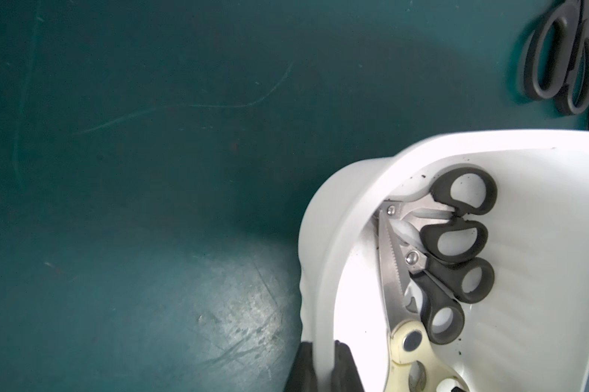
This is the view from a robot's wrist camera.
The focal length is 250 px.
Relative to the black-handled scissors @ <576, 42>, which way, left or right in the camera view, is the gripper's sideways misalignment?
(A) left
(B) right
A
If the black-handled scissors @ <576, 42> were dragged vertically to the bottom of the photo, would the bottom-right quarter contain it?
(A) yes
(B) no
A
